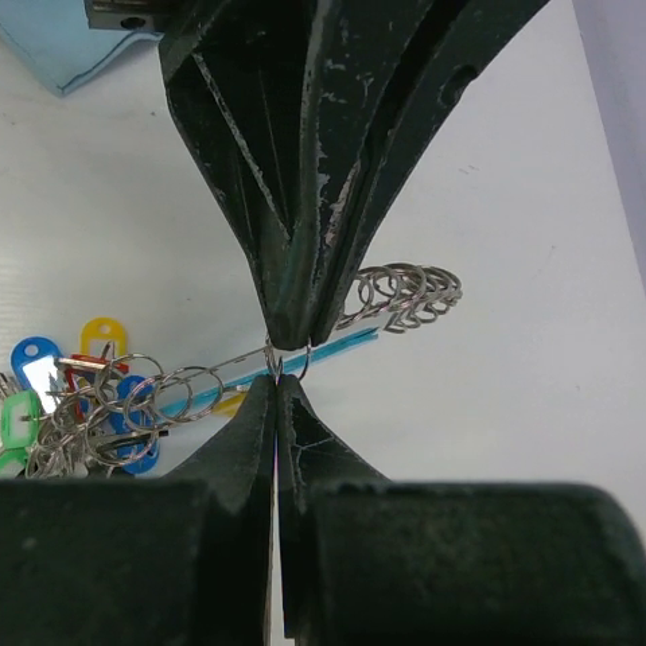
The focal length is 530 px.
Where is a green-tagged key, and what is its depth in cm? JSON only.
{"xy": [22, 409], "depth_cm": 23.4}
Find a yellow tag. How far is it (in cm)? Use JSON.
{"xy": [102, 329], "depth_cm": 26.7}
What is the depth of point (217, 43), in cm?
11.3
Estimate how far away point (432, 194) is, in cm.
41.7
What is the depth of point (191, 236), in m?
0.304
